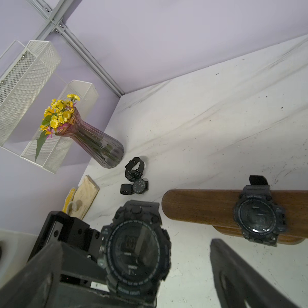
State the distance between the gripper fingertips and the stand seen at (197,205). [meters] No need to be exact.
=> 0.20m
